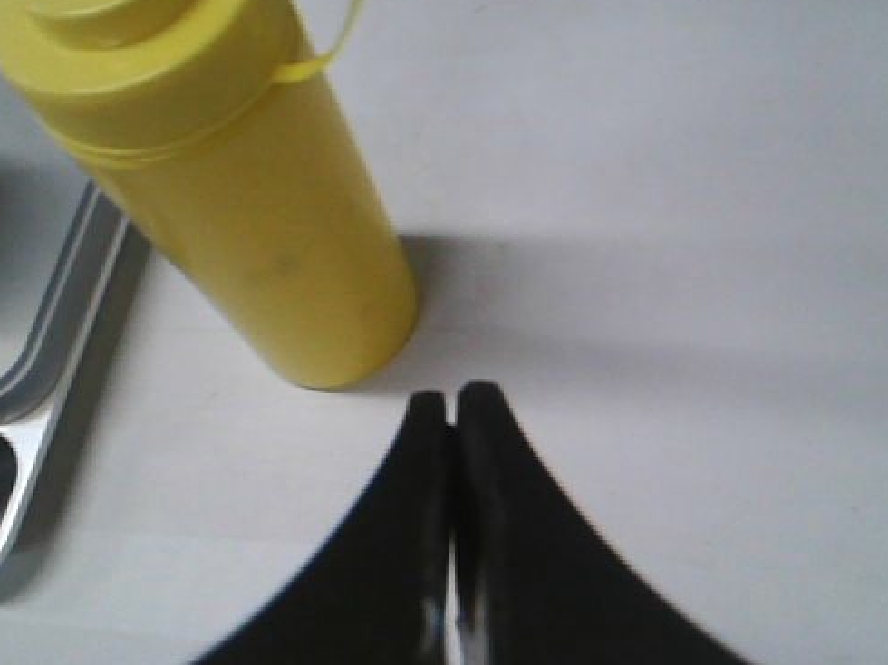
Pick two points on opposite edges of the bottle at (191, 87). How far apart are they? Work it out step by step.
Real size ≈ 5.6 cm
Endpoints: (90, 172), (291, 5)
Apparent size = √((291 - 90)² + (172 - 5)²) = 261 px
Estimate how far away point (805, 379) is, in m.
0.286
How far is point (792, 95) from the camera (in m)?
0.344
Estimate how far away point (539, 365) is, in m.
0.302
